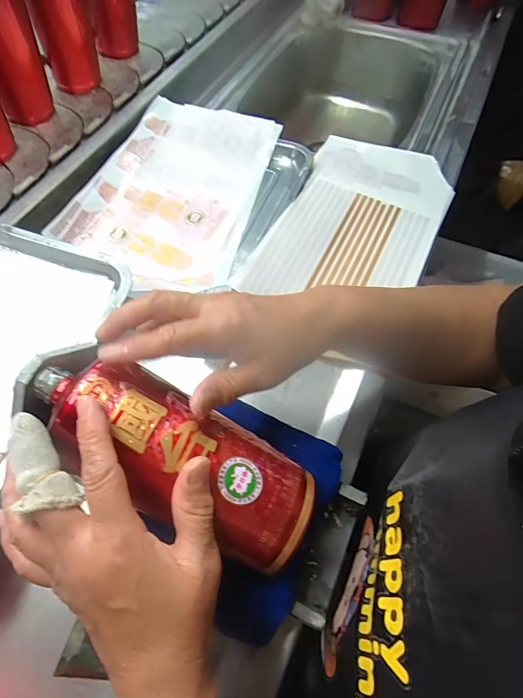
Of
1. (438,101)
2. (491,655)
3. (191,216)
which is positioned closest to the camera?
(491,655)

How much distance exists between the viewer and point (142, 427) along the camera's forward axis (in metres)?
0.21

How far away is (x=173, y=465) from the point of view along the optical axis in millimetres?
208

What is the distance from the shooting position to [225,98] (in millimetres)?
797

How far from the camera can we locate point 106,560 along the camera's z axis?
168 millimetres

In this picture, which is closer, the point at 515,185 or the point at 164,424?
the point at 164,424

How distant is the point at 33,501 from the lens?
17.2cm

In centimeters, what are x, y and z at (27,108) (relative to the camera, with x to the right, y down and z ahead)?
(-35.7, -36.3, 53.0)

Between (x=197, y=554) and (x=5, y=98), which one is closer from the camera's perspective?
(x=197, y=554)

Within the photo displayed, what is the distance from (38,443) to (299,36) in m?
0.96

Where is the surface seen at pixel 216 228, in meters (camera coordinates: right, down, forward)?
(-0.063, -0.156, 0.483)

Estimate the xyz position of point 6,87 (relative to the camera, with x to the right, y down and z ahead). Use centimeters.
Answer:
(-37.1, -37.6, 50.1)

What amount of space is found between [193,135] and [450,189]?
380 millimetres

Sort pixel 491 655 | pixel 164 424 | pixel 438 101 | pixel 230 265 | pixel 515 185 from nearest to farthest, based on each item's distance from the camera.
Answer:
pixel 491 655
pixel 164 424
pixel 230 265
pixel 438 101
pixel 515 185

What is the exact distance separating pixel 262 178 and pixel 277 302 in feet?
1.18

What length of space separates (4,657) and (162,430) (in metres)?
0.35

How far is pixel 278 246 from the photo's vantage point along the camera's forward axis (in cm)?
45.9

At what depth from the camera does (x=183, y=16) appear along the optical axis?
788mm

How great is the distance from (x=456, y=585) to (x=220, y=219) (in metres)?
0.45

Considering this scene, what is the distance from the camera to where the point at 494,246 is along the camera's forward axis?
143.1 centimetres

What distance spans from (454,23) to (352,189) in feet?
1.97

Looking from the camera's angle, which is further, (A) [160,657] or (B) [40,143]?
(B) [40,143]

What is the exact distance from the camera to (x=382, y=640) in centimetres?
20.4
